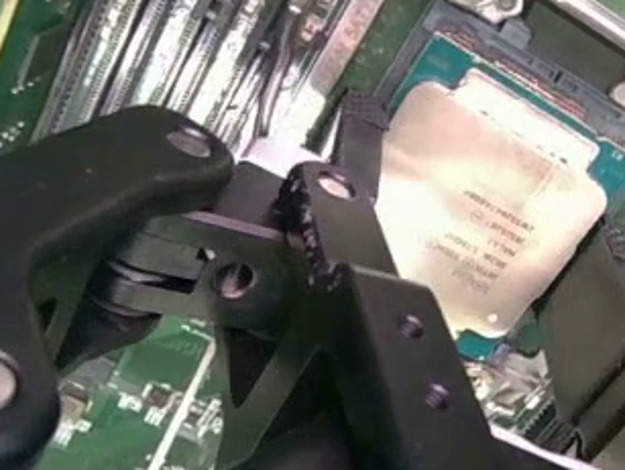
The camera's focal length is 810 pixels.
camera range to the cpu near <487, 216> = 14.5 cm
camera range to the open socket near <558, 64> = 14.2 cm
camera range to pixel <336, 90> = 15.0 cm
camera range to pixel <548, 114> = 14.1 cm
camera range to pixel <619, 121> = 14.2 cm
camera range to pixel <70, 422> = 19.8 cm
